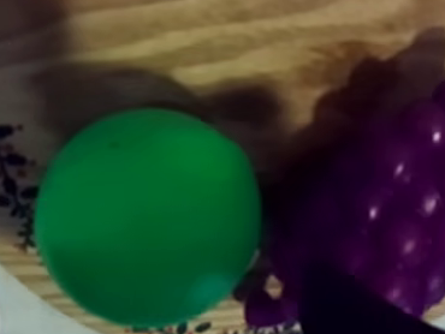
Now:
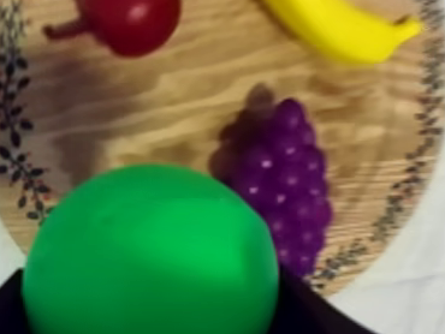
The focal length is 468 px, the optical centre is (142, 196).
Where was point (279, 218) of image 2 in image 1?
[415, 234]
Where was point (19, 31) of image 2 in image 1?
out of view
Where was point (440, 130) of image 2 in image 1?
out of view
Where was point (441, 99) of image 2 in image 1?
out of view
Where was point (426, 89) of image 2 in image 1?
out of view
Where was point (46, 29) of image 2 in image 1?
out of view
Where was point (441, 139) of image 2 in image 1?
out of view
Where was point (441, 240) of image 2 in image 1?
out of view
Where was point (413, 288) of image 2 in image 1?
out of view
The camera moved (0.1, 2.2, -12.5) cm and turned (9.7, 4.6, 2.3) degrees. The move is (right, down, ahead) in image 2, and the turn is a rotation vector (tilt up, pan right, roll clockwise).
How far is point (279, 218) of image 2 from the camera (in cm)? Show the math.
Match in image 1: (415, 234)
Lens distortion: too large to triangulate
Depth: about 27.2 cm
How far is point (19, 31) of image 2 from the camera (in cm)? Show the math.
Match in image 1: out of view, so can't triangulate
Depth: about 25.2 cm
